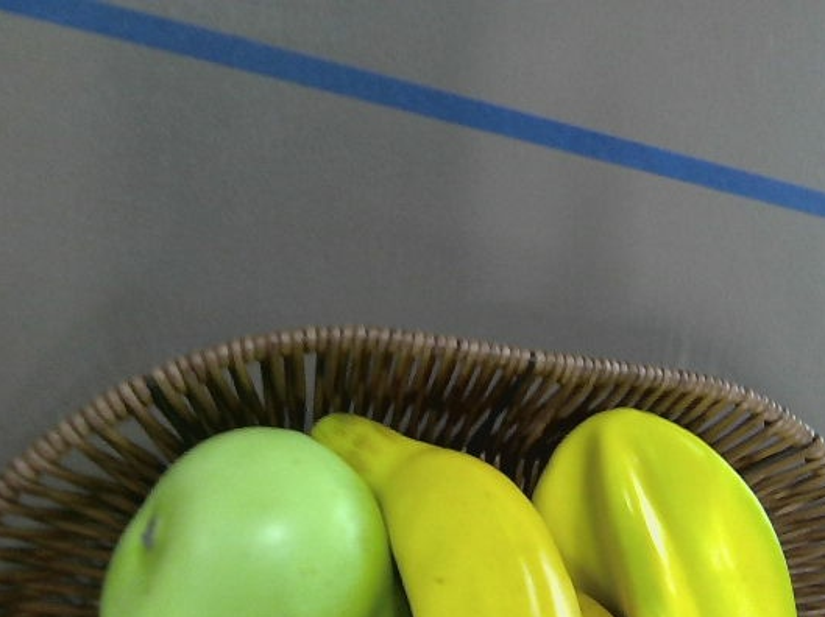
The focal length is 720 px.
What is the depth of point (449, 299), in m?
0.247
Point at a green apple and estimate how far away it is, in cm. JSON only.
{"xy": [298, 608], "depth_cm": 15.1}
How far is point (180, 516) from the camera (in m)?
0.155
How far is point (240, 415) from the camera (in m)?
0.198
